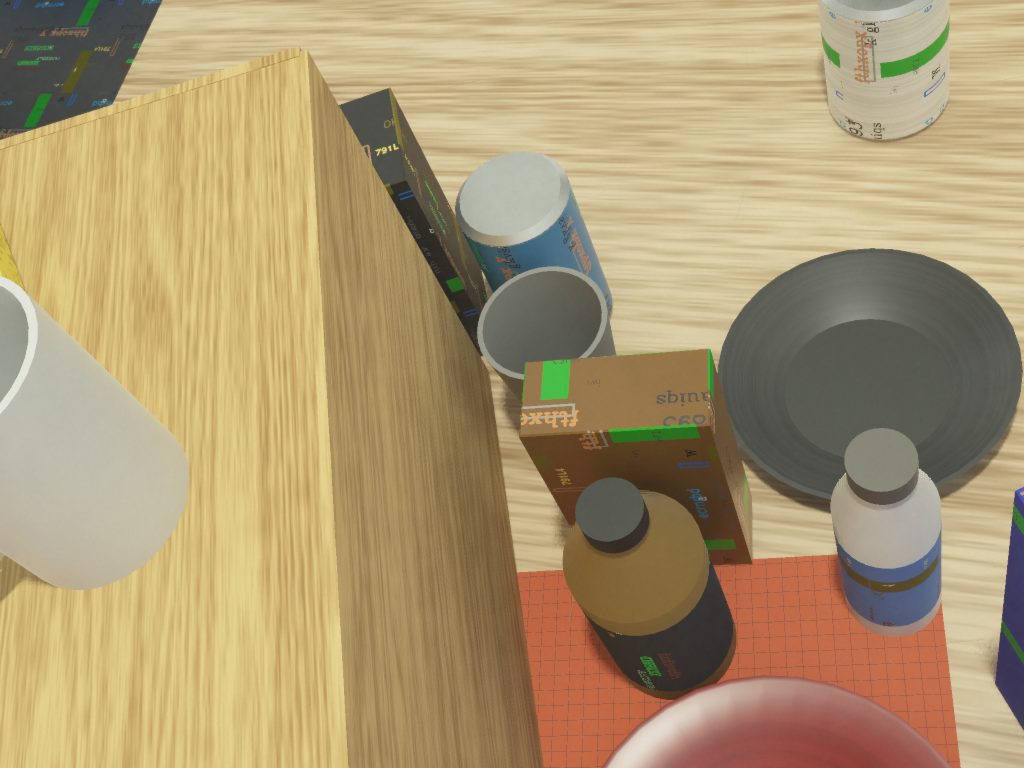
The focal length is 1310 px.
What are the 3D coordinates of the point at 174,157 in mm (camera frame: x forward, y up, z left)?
(571, 99, 147)

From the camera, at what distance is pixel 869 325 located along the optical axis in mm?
757

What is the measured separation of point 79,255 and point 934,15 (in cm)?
48.8

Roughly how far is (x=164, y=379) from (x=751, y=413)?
35.3cm

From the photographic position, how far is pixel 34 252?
22.24 inches

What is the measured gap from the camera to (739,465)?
676 mm

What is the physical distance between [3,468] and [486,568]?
1.019 ft

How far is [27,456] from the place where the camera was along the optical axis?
0.40m

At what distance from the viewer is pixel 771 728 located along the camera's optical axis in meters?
0.65

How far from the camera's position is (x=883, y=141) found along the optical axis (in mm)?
825

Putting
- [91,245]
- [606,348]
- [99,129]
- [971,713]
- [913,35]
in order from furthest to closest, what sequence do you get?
1. [913,35]
2. [606,348]
3. [971,713]
4. [99,129]
5. [91,245]

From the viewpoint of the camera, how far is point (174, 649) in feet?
1.46

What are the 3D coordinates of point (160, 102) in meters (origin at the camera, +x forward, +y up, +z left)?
(0.592, 0.127, 0.159)

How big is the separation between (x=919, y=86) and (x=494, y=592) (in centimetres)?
39.6

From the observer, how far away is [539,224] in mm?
710

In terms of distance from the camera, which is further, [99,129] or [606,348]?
[606,348]

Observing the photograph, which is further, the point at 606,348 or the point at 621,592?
the point at 606,348

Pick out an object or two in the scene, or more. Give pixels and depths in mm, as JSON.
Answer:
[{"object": "bottle", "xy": [649, 588], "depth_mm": 577}]
